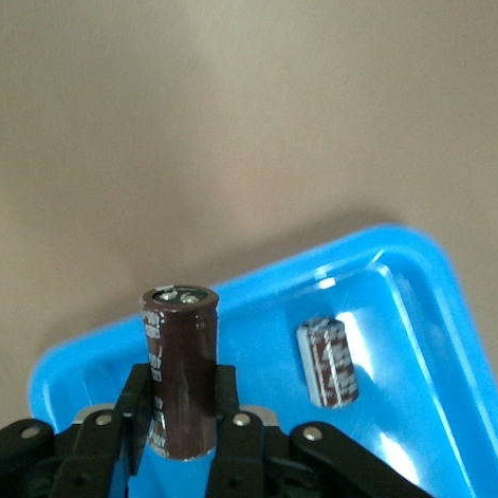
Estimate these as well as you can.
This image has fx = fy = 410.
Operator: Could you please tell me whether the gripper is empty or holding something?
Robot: Holding something
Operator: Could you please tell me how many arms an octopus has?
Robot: An octopus has eight arms.
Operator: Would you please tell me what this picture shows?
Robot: A black gripper holds a brown cylindrical capacitor near a blue plastic tray that has another, smaller capacitor in it.
Operator: Measured side to side, is the brown capacitor at (x=181, y=371) larger than 40 millimeters?
Robot: no
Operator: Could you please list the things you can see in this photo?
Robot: Two brown capacitors, blue tray, black gripper, plain surface
